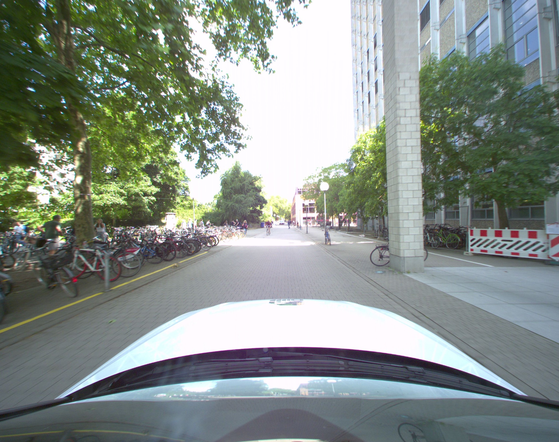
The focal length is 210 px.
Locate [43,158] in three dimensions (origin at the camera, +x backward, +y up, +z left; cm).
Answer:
(-323, 93, 371)

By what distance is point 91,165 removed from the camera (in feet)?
24.5

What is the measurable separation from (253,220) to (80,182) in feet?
140

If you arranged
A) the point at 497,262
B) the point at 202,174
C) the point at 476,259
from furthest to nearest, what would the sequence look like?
the point at 202,174 > the point at 476,259 > the point at 497,262

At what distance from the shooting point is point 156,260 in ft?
27.6

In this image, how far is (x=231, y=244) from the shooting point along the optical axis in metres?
14.5

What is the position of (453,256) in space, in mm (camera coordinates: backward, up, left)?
(-8095, -1404, -6580)

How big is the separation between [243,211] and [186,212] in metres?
8.99

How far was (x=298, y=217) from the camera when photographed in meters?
62.5

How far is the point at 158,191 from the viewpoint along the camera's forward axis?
23.7 meters

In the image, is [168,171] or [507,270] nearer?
[507,270]

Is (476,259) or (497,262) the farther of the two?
(476,259)

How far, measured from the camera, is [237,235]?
18.2 m

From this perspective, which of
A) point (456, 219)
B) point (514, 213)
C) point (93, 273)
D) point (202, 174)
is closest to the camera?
point (93, 273)

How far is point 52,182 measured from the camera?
1049cm

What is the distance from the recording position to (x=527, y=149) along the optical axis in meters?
6.90

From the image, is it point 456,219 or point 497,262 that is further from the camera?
point 456,219

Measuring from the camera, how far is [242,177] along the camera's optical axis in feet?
119

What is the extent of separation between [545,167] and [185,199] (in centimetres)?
4359

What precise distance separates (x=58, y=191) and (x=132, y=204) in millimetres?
9736

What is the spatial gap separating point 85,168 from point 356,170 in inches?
517

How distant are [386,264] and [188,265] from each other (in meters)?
6.79

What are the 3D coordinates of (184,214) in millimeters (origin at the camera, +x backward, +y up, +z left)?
(-33045, 796, 15655)
